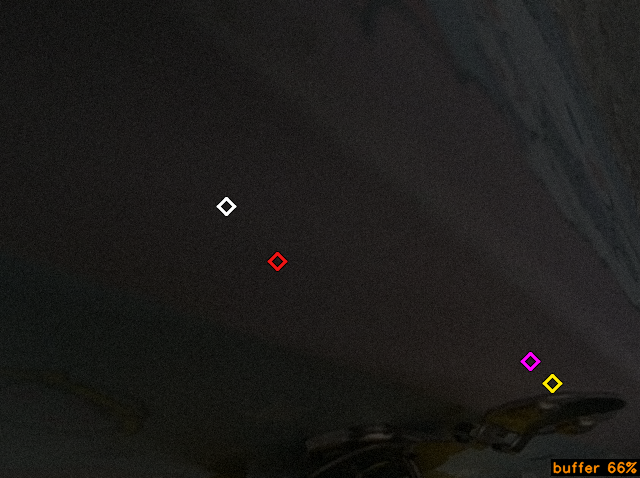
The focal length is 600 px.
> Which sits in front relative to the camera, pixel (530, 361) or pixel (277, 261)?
pixel (277, 261)
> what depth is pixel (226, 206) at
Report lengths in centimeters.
3.8 cm
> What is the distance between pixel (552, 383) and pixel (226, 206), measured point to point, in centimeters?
5.2 cm
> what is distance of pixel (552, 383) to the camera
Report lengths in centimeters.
7.2 cm
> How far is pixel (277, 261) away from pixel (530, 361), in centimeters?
3.6 cm
